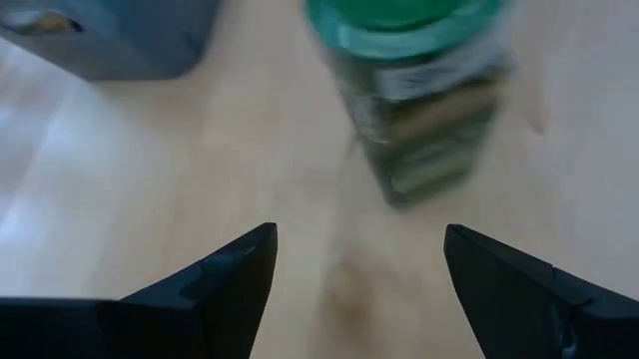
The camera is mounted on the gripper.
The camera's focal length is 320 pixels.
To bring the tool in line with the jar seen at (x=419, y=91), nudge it right.
